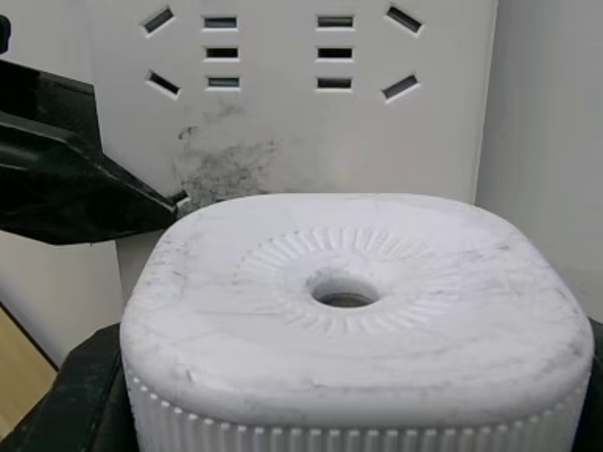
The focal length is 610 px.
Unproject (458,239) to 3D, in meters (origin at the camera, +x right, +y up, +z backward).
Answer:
(0.024, -0.002, -0.092)

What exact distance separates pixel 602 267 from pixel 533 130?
0.119 feet

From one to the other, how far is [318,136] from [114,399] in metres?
0.07

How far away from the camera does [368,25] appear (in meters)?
0.12

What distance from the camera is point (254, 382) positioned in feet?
0.20

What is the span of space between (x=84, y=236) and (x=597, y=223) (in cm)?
11.9

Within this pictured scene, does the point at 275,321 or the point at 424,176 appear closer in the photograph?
the point at 275,321

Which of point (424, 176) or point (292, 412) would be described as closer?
point (292, 412)

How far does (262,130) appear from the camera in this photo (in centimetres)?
13.0

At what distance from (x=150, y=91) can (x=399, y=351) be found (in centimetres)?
9.0

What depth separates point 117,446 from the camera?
0.07 m

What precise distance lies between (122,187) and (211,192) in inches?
0.78

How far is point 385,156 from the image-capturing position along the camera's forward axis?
0.423ft

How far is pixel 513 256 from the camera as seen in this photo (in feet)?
0.28

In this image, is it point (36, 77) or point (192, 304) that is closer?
point (192, 304)

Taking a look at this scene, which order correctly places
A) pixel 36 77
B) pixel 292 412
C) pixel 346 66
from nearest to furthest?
pixel 292 412
pixel 346 66
pixel 36 77

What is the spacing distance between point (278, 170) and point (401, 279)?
58 millimetres

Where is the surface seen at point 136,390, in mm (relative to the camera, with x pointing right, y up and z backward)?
(-18, -18, -66)

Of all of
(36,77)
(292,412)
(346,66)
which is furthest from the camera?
(36,77)

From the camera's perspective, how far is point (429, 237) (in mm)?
93

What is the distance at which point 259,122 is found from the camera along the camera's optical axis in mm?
129

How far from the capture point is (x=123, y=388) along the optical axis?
0.241ft

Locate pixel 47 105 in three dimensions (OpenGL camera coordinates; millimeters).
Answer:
(-68, 32, -162)
